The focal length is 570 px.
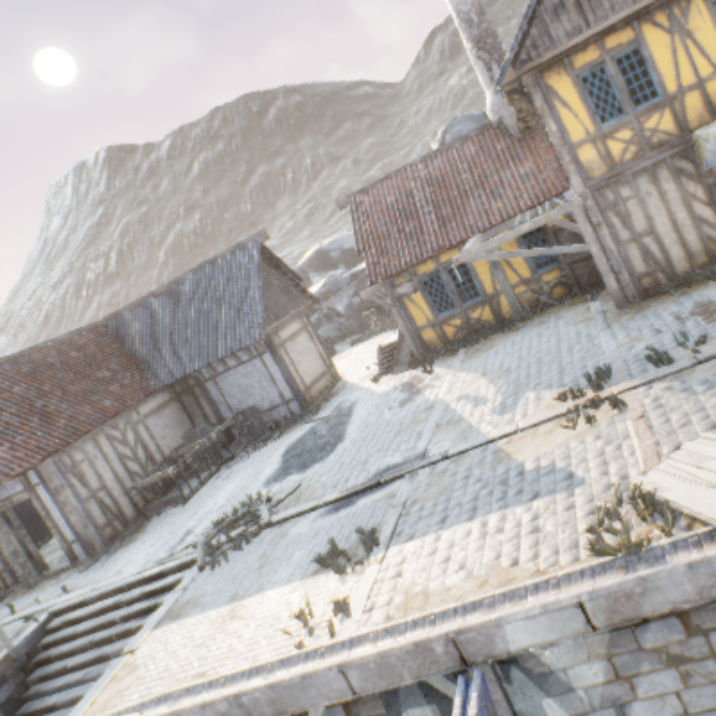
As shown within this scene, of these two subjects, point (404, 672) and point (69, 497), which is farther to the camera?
point (69, 497)

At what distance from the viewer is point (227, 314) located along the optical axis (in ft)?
64.1

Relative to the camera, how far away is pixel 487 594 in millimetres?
6648

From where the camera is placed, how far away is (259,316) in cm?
1865

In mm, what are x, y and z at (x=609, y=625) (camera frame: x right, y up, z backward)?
(2547, -2646, -5872)

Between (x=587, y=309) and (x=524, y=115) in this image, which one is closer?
(x=587, y=309)

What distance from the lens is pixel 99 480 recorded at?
1747 cm

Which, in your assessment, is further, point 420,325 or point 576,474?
point 420,325

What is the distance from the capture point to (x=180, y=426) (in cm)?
2065

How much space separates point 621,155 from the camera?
11718 millimetres

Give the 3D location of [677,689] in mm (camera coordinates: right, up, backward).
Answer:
(3269, -3333, -5939)

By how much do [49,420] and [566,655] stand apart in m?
15.4

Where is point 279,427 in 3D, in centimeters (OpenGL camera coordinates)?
(-234, -206, -1898)

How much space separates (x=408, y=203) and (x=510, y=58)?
707cm

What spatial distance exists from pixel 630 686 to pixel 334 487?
7.11 m

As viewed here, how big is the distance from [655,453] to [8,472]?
48.0 feet

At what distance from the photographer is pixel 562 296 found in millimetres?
15635

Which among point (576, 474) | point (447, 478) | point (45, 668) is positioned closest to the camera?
point (576, 474)

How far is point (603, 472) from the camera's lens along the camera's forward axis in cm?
757

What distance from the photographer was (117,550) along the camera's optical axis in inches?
650

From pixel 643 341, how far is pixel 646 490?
4.98m

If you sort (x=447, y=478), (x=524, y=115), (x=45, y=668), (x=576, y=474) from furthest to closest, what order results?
(x=524, y=115), (x=45, y=668), (x=447, y=478), (x=576, y=474)

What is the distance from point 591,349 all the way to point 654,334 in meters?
1.39
